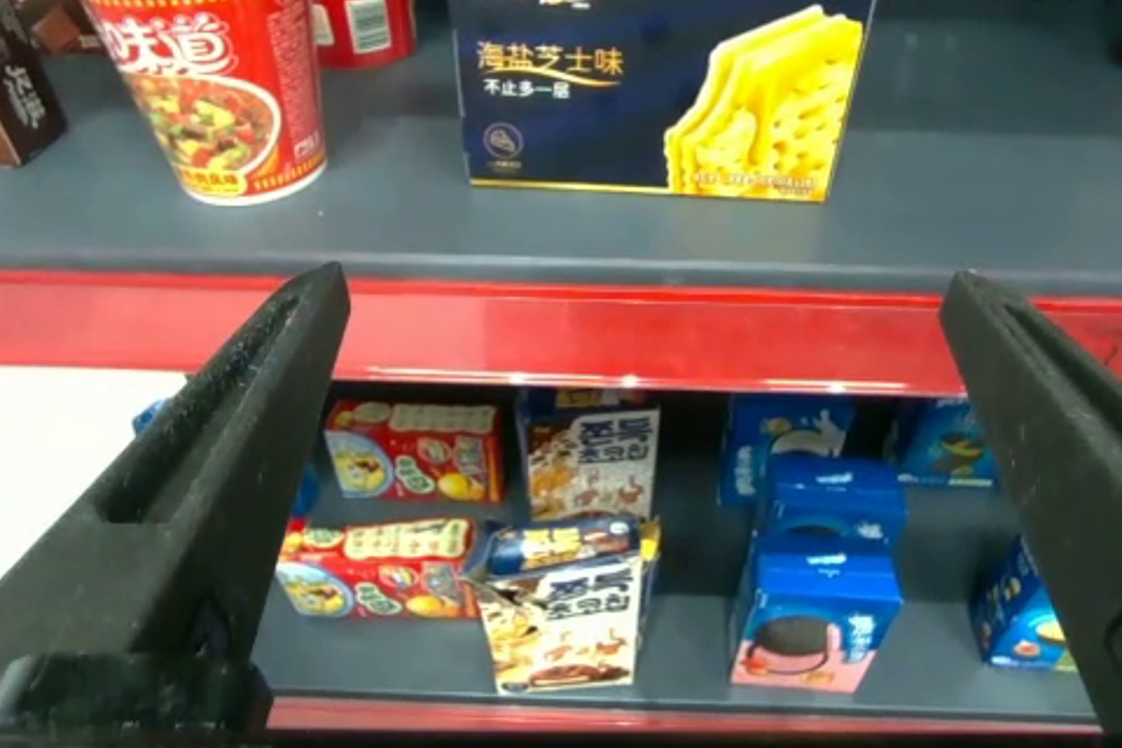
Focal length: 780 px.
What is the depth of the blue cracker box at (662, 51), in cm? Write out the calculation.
Physical size ≈ 15.5 cm
Edges: (456, 42), (856, 61)
Size in pixels = sqrt((856 - 456)^2 + (61 - 42)^2) = 400 px
Depth = focal length * physical size / size in pixels = 780 * 15.5 / 400 = 30.2 cm
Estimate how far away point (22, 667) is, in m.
0.061
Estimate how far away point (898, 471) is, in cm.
71.8
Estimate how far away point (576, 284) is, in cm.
30.4
